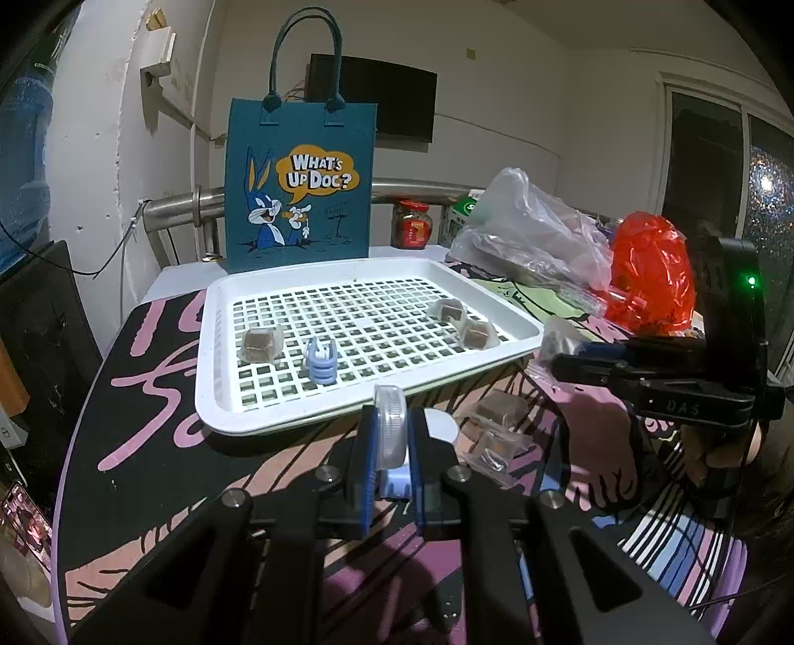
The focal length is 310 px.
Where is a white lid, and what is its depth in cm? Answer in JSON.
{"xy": [391, 429], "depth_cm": 11.3}
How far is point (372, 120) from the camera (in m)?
0.433
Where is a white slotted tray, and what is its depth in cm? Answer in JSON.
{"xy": [278, 417], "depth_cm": 16.1}
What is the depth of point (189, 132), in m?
0.660
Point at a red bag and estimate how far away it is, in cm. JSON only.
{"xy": [650, 273], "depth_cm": 36.1}
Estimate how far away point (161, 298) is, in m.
0.354
